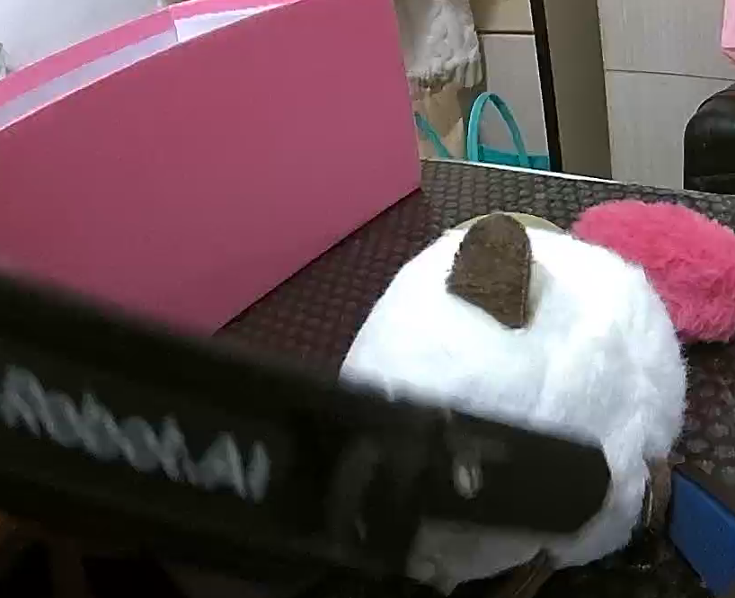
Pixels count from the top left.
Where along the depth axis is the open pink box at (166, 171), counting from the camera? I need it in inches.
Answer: 9.0in.
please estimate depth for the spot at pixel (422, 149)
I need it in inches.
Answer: 45.4in.
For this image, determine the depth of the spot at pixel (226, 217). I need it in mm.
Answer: 255mm.
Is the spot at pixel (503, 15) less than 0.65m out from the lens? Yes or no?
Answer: No.
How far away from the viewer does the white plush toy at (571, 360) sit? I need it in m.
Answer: 0.111m.
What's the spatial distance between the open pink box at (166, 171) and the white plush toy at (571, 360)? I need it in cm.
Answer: 16.9cm.
